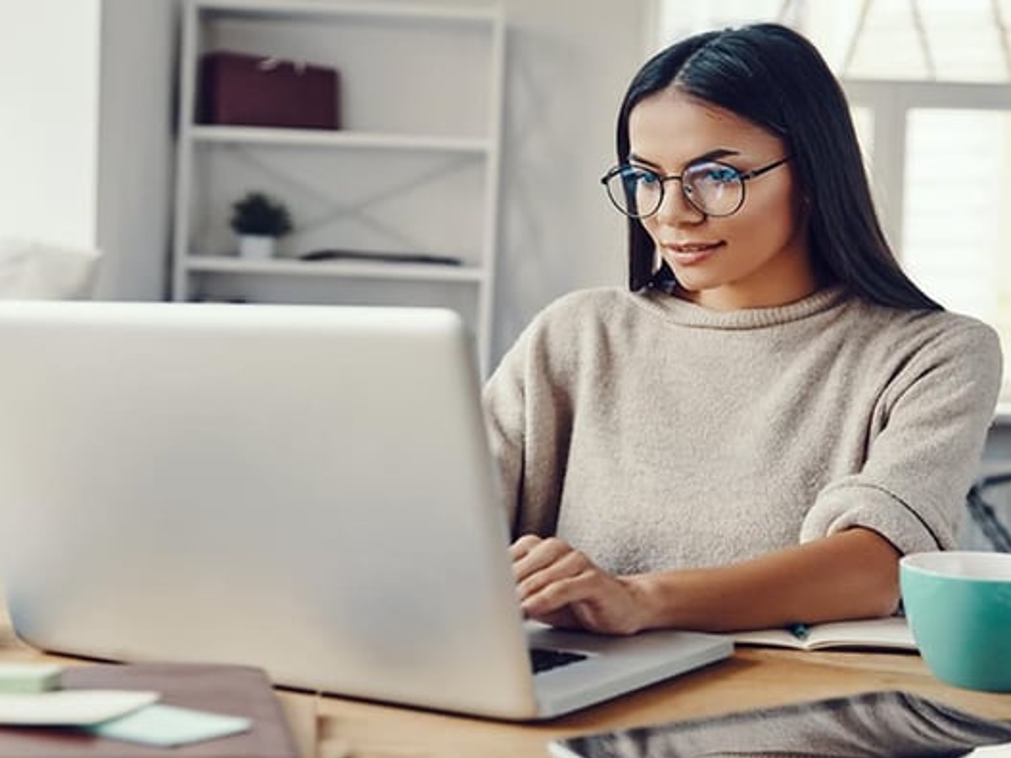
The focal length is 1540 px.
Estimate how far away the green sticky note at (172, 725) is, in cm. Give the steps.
Edges: (92, 730), (252, 724)
Real span ≈ 7.5 cm
Span in pixels = √((252 - 92)² + (730 - 724)²) = 160 px
Depth = focal length · real span / span in pixels = 1540 · 7.5 / 160 = 72.2 cm
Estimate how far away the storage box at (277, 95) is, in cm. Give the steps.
Edges: (198, 87), (341, 94)
Real span ≈ 37.5 cm
Span in pixels = √((341 - 198)² + (94 - 87)²) = 143 px
Depth = focal length · real span / span in pixels = 1540 · 37.5 / 143 = 403.8 cm
